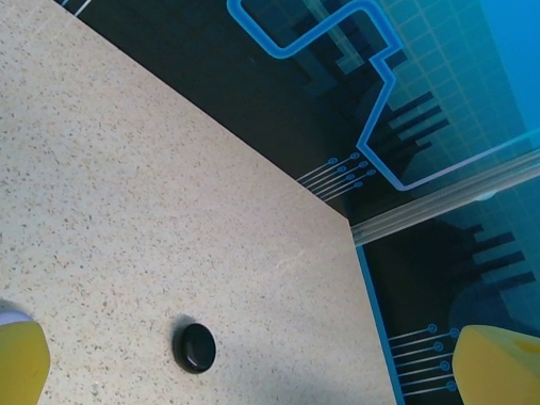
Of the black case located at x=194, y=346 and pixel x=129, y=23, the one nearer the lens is the black case located at x=194, y=346.
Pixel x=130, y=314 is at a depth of 0.384 meters.
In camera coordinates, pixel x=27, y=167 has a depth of 0.354 meters.
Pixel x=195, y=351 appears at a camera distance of 0.407 meters.
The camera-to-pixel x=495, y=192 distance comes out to 0.903 meters.
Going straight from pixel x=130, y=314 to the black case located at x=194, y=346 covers 0.072 meters.
